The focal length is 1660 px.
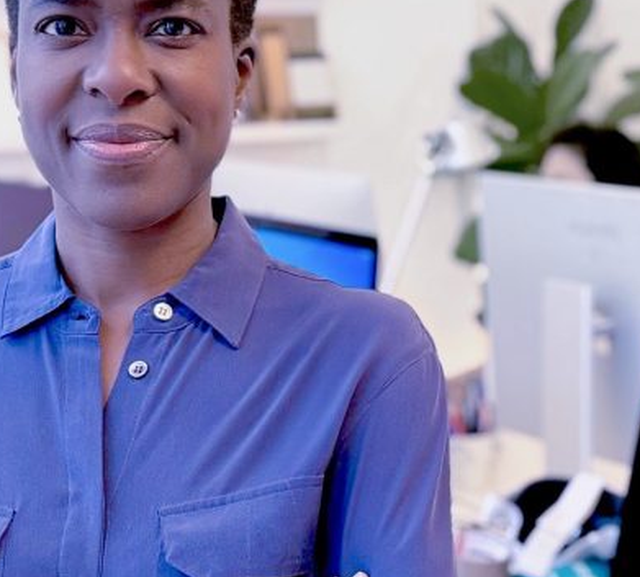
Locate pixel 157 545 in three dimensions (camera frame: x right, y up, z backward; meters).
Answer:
(-0.11, -0.18, -1.15)

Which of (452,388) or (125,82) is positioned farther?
(452,388)

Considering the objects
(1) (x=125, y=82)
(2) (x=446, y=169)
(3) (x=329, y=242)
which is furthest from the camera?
(2) (x=446, y=169)

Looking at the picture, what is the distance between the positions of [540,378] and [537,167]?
6.64 ft

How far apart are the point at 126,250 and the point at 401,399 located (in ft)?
0.77

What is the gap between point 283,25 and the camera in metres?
4.95

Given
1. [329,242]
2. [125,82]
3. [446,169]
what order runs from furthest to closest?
1. [446,169]
2. [329,242]
3. [125,82]

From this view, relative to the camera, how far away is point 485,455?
9.85 ft

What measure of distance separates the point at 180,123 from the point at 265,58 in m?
3.73

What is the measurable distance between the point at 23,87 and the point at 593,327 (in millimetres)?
1567

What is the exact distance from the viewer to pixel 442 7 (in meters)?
5.21

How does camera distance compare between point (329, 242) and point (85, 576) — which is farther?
point (329, 242)

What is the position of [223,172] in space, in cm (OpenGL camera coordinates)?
(-17, 20, -285)

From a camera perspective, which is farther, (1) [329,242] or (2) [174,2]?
(1) [329,242]

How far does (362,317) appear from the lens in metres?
1.24

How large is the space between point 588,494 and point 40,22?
119cm

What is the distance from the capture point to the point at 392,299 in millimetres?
1268

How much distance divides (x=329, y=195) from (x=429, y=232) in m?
2.72

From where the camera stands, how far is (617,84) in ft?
17.6

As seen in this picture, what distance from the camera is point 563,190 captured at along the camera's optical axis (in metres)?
2.65

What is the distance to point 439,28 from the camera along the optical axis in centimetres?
522

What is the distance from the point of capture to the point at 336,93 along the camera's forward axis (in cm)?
512

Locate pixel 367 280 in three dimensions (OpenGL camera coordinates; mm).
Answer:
(63, 11, -2217)
